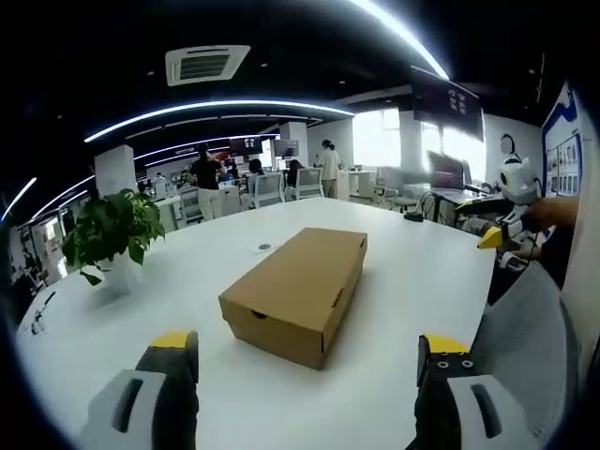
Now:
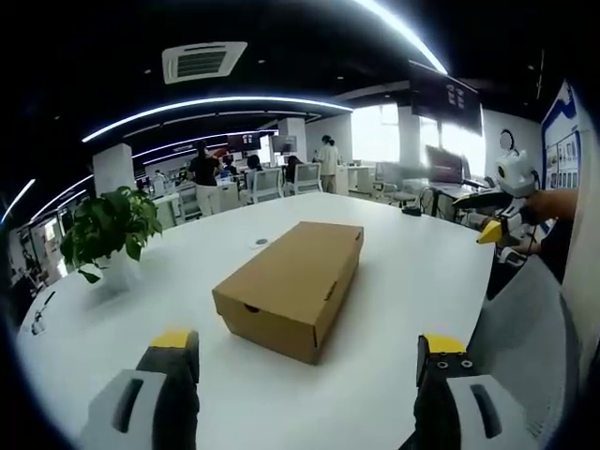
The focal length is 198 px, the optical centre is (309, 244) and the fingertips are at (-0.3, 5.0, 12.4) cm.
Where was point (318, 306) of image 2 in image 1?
[325, 313]
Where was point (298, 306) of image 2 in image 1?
[305, 312]
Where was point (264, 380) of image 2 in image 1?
[270, 385]
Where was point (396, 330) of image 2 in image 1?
[398, 336]
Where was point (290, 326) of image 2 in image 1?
[297, 333]
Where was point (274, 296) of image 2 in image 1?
[280, 303]
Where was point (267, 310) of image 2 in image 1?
[274, 317]
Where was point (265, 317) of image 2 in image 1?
[272, 323]
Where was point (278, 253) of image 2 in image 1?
[284, 259]
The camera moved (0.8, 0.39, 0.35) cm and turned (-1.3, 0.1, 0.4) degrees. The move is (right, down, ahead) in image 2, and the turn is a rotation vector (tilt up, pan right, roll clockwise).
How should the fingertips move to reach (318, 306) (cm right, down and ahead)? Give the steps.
Same point in image 1: (325, 313)
Lens distortion: small
With the camera's turn undone = (325, 313) rotated by (1.3, -0.1, -0.4) degrees = (325, 308)
Shift in x = 325 - 318 = 7 px, too small to triangulate
Depth by eye ≈ 21.7 cm
Right of the camera ≈ 1.0 cm
Down from the camera ≈ 7.0 cm
From the fingertips = (right, down, depth) - fingertips = (1.0, 7.0, 21.7) - (-0.3, 5.0, 12.4) = (1.3, 2.0, 9.3) cm
Between the fingers? no
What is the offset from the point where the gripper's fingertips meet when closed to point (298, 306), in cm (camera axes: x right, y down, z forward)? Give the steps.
Same point in image 1: (305, 312)
Lens distortion: small
With the camera's turn undone = (305, 312) rotated by (1.3, -0.1, -0.4) degrees = (305, 307)
Shift in x = 305 - 298 = 7 px, too small to triangulate
Depth by eye ≈ 21.8 cm
Right of the camera ≈ -1.3 cm
Down from the camera ≈ 7.0 cm
From the fingertips = (right, down, depth) - fingertips = (-1.3, 7.0, 21.8) - (-0.3, 5.0, 12.4) = (-1.0, 2.0, 9.4) cm
Between the fingers? no
